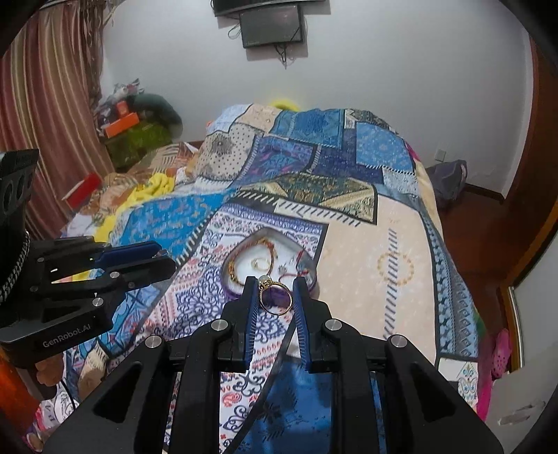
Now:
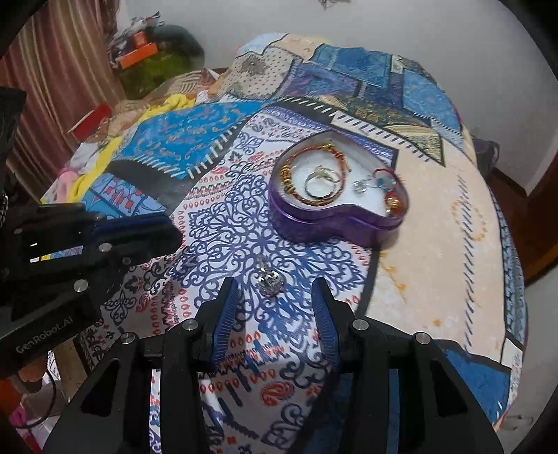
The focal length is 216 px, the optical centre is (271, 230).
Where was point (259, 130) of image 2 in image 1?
[220, 226]
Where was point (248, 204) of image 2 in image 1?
[212, 287]
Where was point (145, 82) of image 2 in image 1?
[130, 151]
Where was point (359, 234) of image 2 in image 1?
[285, 300]
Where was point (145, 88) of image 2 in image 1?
[130, 157]
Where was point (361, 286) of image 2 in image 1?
[283, 336]
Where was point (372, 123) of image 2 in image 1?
[308, 204]
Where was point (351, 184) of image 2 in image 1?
[276, 269]
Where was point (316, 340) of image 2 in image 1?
[254, 369]
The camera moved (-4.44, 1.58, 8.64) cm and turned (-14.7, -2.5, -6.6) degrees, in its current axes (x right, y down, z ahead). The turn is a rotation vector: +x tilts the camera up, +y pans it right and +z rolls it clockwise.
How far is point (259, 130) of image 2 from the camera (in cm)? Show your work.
In image 1: (220, 226)
Lens distortion: too large to triangulate
Estimated depth ~ 22.0 cm
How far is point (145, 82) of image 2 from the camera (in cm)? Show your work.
In image 1: (130, 151)
Lens distortion: too large to triangulate
Estimated depth ~ 108.9 cm
